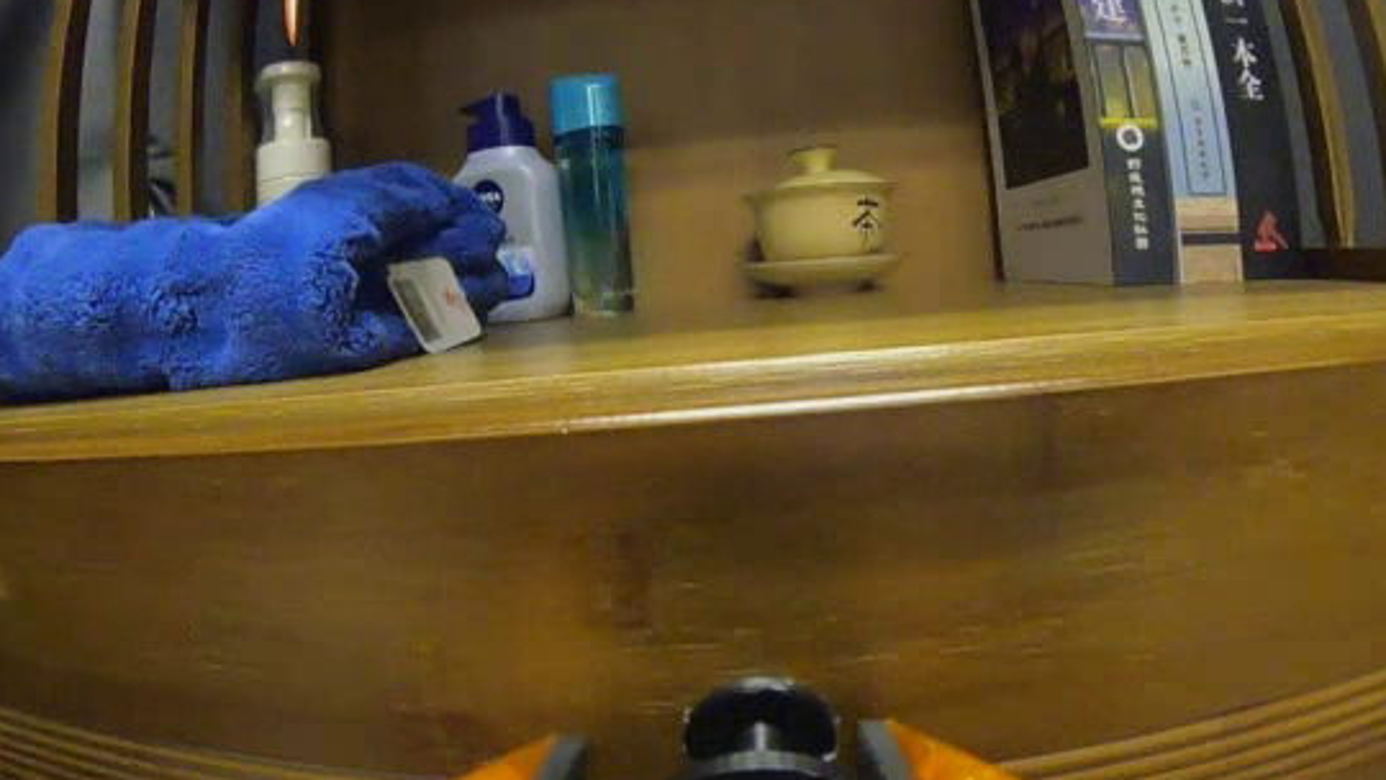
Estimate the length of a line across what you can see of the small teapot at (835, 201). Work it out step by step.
True size ≈ 7.2 cm
Edge pixels: (751, 207), (887, 198)
Apparent size = √((887 − 751)² + (207 − 198)²) = 136 px
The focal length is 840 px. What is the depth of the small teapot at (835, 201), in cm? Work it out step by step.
Depth = focal length × true size ÷ apparent size = 840 × 7.2 ÷ 136 = 44.5 cm
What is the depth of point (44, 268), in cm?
19.7
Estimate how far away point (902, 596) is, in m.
0.165
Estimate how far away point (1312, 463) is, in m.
0.156
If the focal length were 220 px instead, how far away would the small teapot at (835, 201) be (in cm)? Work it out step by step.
Depth = focal length × true size ÷ apparent size = 220 × 7.2 ÷ 136 = 11.6 cm
